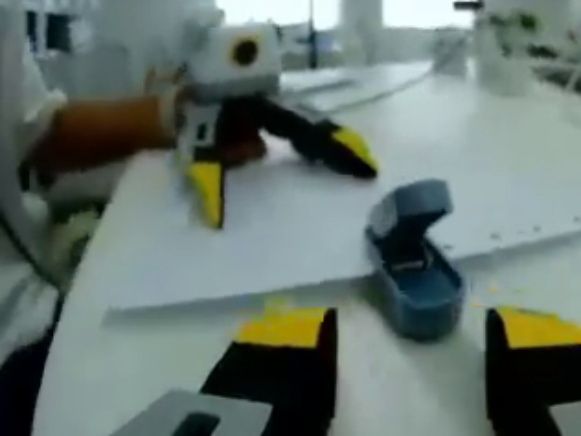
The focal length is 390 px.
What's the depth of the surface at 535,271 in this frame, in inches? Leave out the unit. 6.3
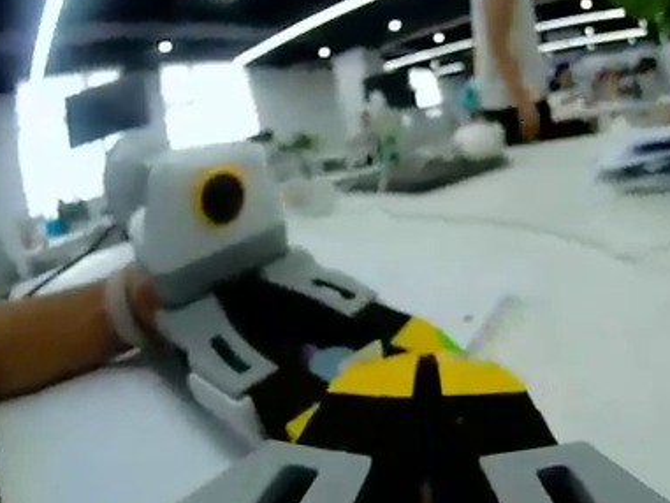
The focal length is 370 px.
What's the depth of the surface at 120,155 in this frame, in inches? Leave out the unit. 6.1
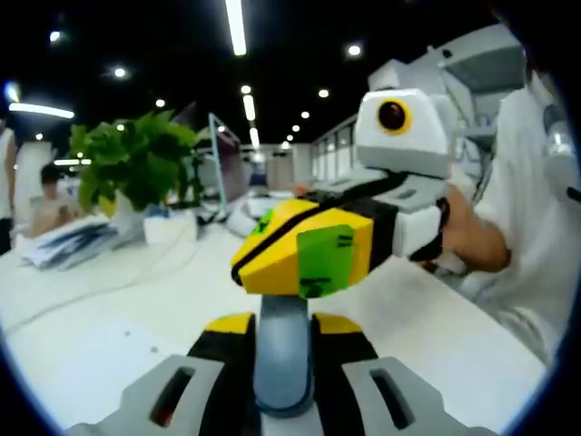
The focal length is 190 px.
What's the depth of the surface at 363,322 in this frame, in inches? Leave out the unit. 5.0
